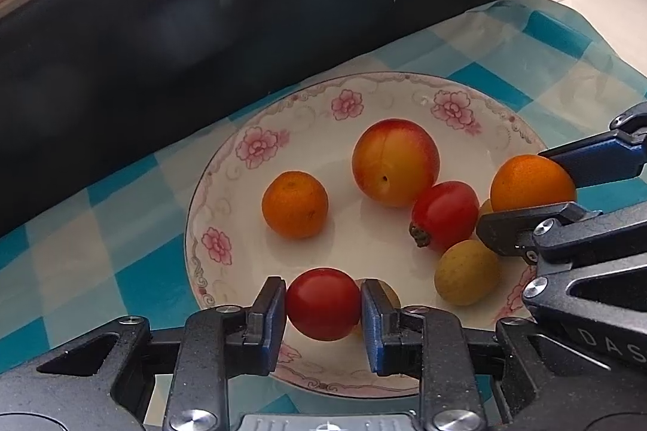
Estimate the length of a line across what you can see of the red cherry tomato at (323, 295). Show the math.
Actual size ≈ 2.4 cm
Endpoints: (323, 267), (323, 341)
Size in the image = 341 − 267 = 74 px
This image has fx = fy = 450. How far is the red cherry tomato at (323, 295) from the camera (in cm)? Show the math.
Distance = focal length × actual size ÷ size in the image = 450 × 2.4 ÷ 74 = 14.6 cm
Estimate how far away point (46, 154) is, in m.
0.233
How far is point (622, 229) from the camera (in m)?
0.085
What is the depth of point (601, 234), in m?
0.090
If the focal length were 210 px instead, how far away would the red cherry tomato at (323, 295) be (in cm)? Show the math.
Distance = focal length × actual size ÷ size in the image = 210 × 2.4 ÷ 74 = 6.8 cm
